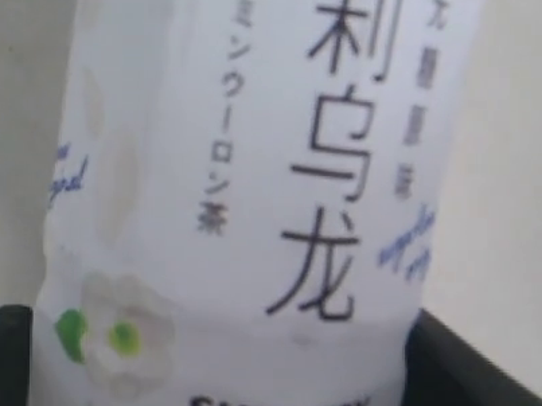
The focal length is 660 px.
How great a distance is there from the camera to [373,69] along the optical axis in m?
0.080

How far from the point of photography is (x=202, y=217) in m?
0.080

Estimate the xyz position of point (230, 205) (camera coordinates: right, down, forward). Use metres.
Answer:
(-0.005, 0.000, 0.080)

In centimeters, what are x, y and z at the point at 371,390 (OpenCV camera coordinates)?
(1.3, 2.5, 9.3)

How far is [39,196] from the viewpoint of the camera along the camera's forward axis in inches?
6.11

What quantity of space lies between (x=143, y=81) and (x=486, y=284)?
103 millimetres

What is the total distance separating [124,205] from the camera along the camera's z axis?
82mm

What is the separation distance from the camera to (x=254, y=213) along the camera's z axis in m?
0.080

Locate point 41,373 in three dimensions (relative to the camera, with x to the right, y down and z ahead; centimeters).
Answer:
(-3.4, 2.5, 9.7)

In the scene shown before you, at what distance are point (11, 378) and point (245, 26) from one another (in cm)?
6.7

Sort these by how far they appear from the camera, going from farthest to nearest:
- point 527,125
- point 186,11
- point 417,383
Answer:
point 527,125 > point 417,383 > point 186,11

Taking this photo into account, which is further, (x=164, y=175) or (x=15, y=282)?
(x=15, y=282)

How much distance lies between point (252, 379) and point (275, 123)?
1.27 inches

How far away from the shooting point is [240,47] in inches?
3.02

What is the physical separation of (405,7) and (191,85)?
0.090 feet

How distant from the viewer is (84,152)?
0.282 ft

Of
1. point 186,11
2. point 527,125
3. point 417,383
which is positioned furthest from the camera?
point 527,125

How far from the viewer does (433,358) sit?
10.2 cm

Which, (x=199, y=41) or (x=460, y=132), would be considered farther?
(x=460, y=132)

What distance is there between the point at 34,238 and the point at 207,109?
96 mm

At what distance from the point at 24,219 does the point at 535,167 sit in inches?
4.60

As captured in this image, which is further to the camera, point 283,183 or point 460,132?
point 460,132

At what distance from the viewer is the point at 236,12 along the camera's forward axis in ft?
0.249
